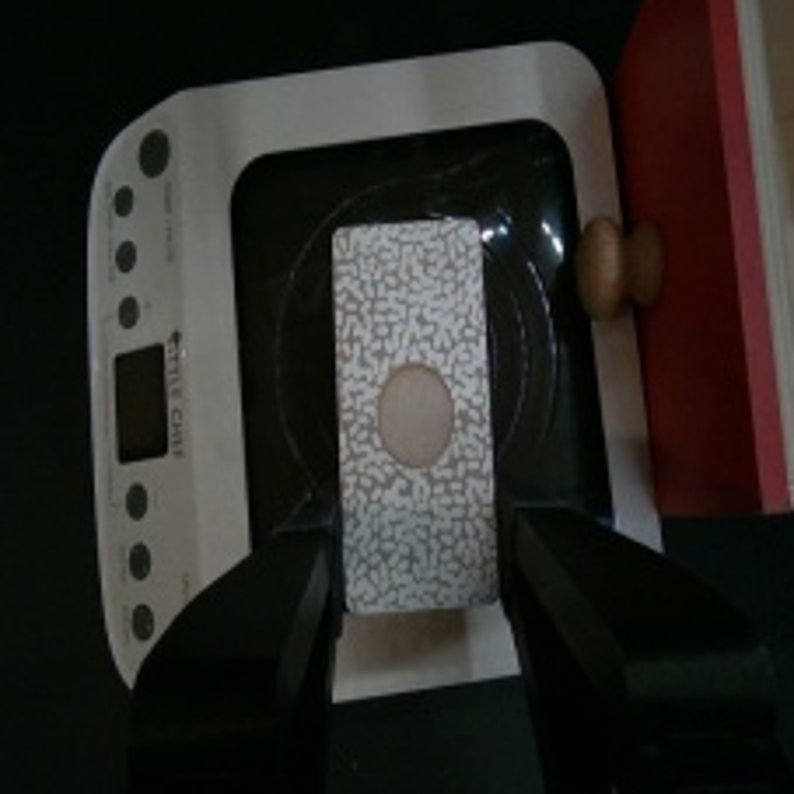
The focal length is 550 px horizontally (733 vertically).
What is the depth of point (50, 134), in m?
0.20
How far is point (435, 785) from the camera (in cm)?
17.6
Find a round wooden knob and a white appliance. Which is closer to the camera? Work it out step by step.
Round wooden knob: at (606, 267), depth ≈ 15.6 cm
White appliance: at (190, 379), depth ≈ 18.1 cm
Compare the depths: 15.6 < 18.1
Closer: round wooden knob
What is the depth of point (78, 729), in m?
0.18
